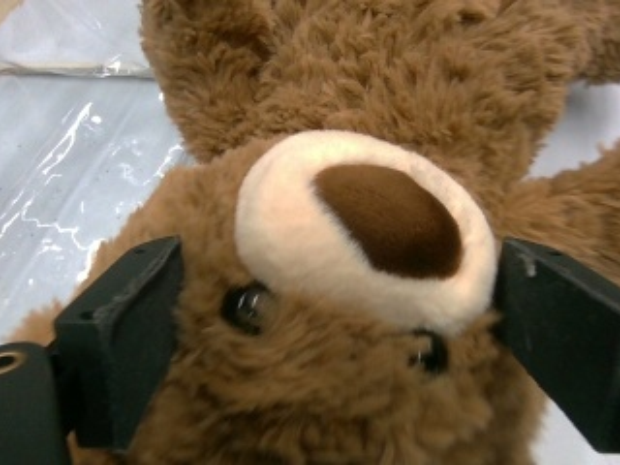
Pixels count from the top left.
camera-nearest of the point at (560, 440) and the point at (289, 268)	The point at (289, 268).
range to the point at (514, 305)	9.0 cm.
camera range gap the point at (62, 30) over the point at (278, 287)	25.7 cm.
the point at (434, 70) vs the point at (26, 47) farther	The point at (26, 47).
